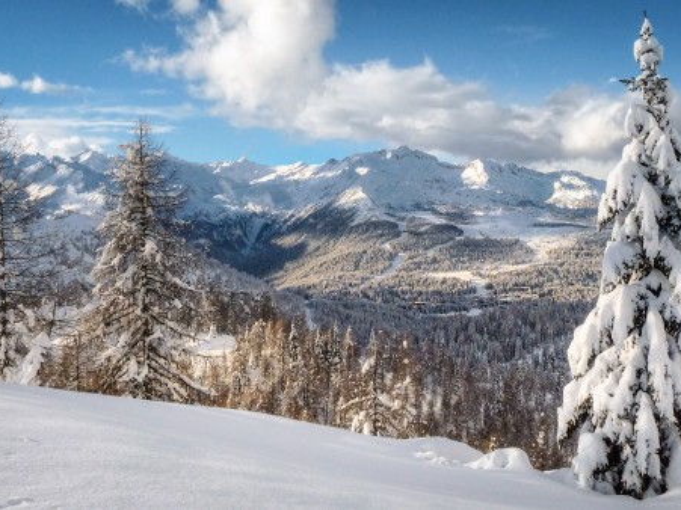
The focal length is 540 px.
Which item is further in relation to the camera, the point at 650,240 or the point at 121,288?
the point at 121,288

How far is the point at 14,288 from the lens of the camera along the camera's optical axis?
2074 centimetres

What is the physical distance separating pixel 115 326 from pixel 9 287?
3980 mm

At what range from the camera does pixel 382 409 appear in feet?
118

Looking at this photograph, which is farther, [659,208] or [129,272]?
[129,272]

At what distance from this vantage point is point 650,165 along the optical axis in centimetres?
1236

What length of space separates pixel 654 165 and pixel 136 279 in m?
17.4

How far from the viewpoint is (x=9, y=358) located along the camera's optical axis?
2088 cm

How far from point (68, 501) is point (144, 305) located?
16.1 meters

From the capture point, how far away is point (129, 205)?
2108cm

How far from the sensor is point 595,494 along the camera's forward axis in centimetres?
1094

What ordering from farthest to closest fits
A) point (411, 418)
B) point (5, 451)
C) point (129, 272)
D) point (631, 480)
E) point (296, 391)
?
point (296, 391), point (411, 418), point (129, 272), point (631, 480), point (5, 451)

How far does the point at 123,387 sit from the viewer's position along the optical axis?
20115 mm

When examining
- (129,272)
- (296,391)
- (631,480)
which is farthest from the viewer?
(296,391)

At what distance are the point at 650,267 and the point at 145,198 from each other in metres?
17.3

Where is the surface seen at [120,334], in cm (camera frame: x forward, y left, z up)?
(2133, 840, -303)

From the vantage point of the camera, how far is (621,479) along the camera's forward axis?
11.3m

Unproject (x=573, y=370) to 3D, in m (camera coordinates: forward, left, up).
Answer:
(12.79, -5.63, -2.80)

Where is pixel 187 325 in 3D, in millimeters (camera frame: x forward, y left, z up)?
(22388, 6139, -2843)

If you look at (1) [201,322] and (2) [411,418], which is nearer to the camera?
(1) [201,322]

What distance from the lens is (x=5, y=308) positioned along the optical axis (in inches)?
815

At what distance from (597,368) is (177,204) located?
15955mm

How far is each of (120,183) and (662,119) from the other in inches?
722
